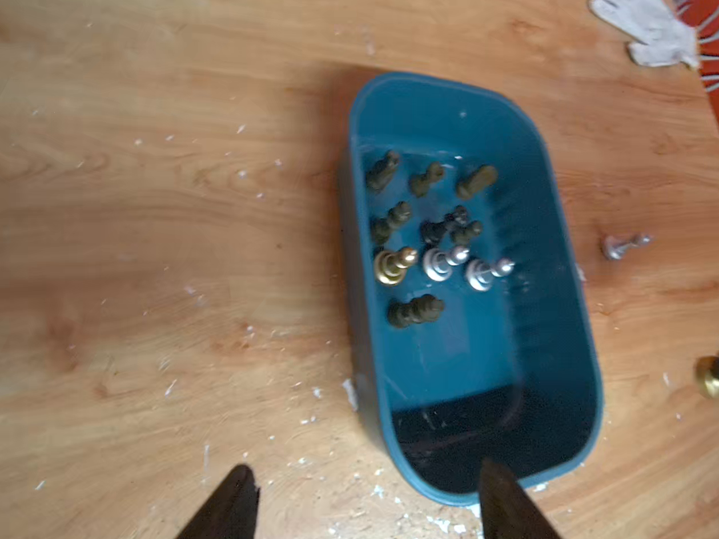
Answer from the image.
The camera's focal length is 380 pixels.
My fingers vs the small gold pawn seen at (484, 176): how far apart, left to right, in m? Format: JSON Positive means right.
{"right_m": 0.097}

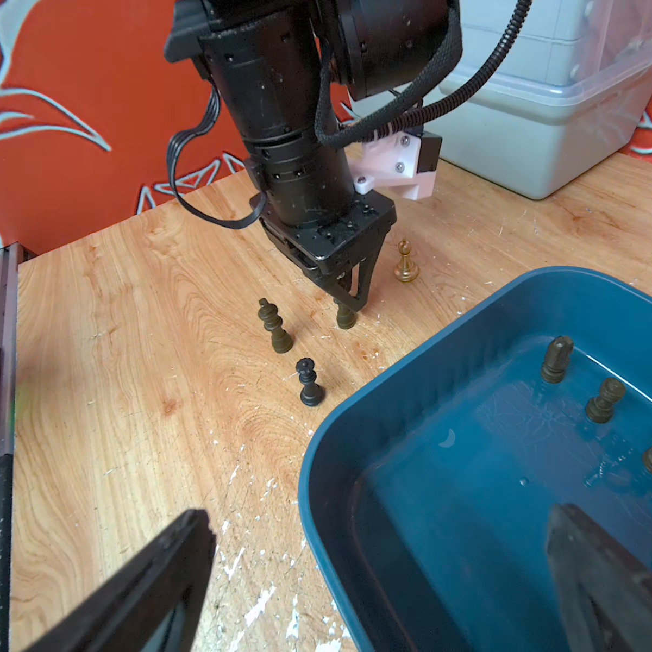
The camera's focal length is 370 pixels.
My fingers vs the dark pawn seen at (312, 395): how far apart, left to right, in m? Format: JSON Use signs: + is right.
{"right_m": -0.055}

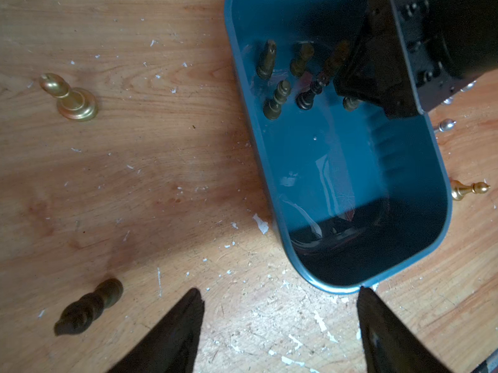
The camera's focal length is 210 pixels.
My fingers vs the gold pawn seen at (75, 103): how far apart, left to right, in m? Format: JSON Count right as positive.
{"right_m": -0.151}

